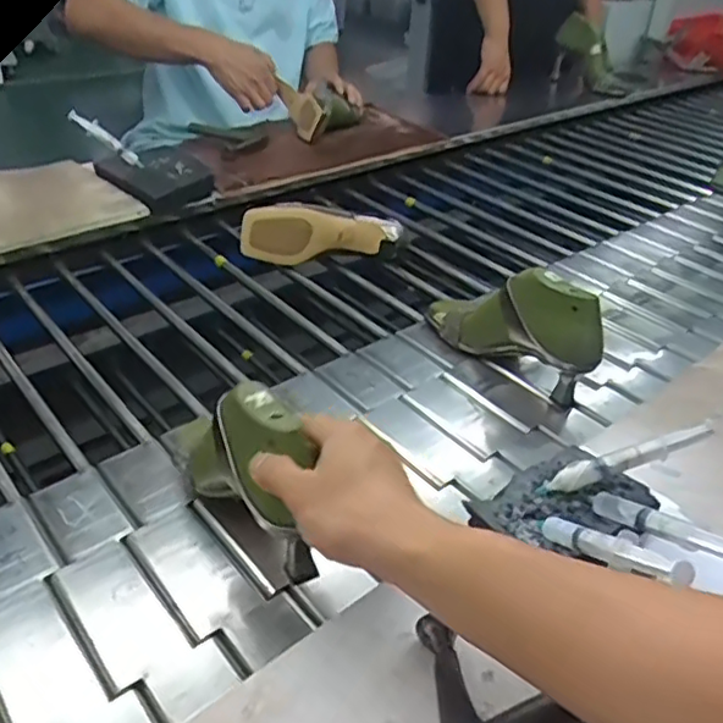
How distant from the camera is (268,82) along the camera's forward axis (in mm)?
1370

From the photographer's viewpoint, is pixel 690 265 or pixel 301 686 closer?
pixel 301 686

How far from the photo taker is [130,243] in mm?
1039

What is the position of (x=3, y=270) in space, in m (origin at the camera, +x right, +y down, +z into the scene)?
(-0.477, -0.121, 0.943)

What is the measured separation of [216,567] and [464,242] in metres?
0.706

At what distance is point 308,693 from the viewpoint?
0.437 meters

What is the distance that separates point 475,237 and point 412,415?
1.568 feet

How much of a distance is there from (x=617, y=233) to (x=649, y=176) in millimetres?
365

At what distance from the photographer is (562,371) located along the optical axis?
29.23 inches

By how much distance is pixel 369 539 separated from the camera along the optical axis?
402 mm

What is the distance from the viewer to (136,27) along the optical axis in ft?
4.269

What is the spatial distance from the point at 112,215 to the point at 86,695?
0.683m

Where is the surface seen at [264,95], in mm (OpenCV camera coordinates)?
(-189, -516, 1377)

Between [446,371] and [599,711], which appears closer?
[599,711]

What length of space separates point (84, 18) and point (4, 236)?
572 mm

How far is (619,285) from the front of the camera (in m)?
1.027

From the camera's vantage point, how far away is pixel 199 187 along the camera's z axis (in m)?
1.082

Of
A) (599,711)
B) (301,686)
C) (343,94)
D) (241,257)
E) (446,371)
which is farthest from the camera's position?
(343,94)

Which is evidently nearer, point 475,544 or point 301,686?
point 475,544

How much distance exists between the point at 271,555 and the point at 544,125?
138.9 centimetres

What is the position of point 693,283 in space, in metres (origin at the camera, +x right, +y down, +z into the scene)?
(0.484, -0.113, 1.034)

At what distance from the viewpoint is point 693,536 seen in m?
0.455

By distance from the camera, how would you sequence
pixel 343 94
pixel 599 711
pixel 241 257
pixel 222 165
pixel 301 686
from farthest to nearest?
pixel 343 94 → pixel 222 165 → pixel 241 257 → pixel 301 686 → pixel 599 711
